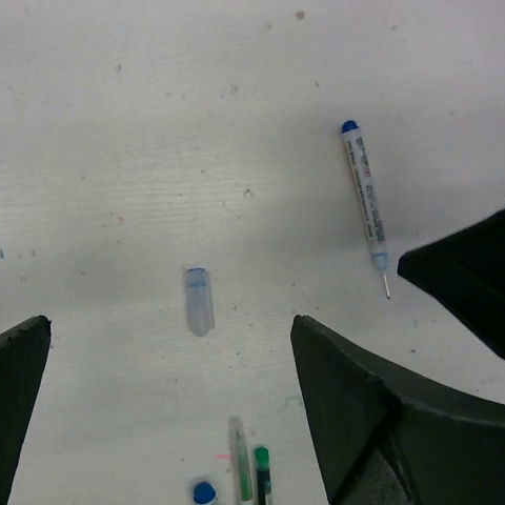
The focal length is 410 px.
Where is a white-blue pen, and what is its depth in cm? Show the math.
Location: (366, 194)
Edges: (348, 121), (389, 288)
Span in the image = √((389 - 348)² + (288 - 121)²) = 172 px
Actual span ≈ 12.0 cm
Depth = focal length · actual span / span in the image = 410 · 12.0 / 172 = 28.6 cm
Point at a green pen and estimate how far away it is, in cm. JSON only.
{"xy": [240, 452], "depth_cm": 27.6}
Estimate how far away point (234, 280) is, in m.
0.27
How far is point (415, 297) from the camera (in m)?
0.30
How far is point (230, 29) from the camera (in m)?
0.26
